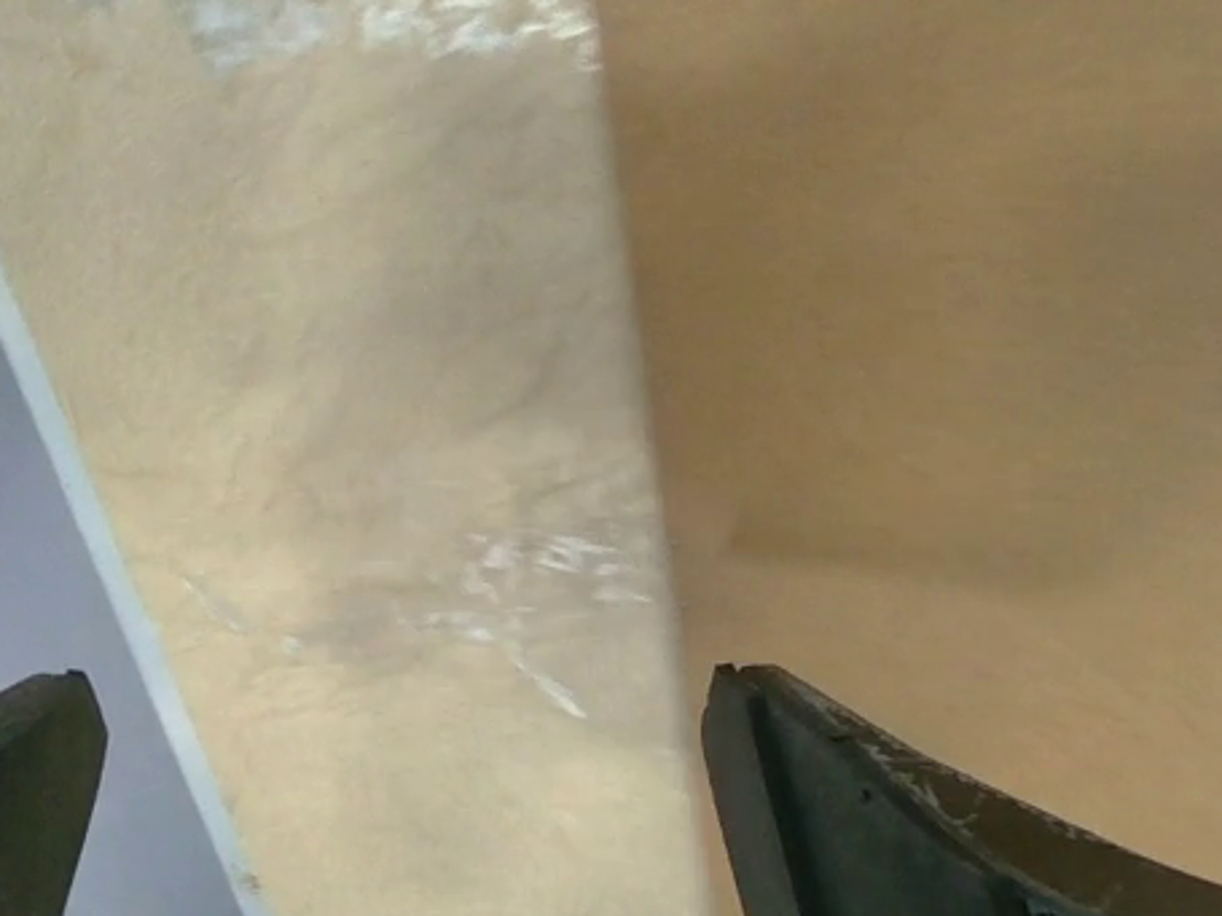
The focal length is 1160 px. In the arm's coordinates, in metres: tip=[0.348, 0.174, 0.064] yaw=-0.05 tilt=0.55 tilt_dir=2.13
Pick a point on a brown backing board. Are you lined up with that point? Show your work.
Brown backing board: at (1102, 124)
Where the gripper would land: (511, 556)
Gap right in the image ≈ 0.074 m
Gap up in the image ≈ 0.070 m
Image right, in the arm's axes = (cos(yaw), sin(yaw)) = (cos(-0.05), sin(-0.05)) = (0.999, -0.050)
Image up, in the arm's axes = (-sin(yaw), cos(yaw)) = (0.050, 0.999)
Move = gap right × image right + gap up × image up = 0.074 × (0.999, -0.050) + 0.070 × (0.050, 0.999) = (0.077, 0.066) m
New position = tip + move = (0.348, 0.174) + (0.077, 0.066) = (0.425, 0.240) m
Distance to move = √(0.077² + 0.066²) = 0.101 m
Lined up (within 0.02 m)? 0.101 ≥ 0.02, so no
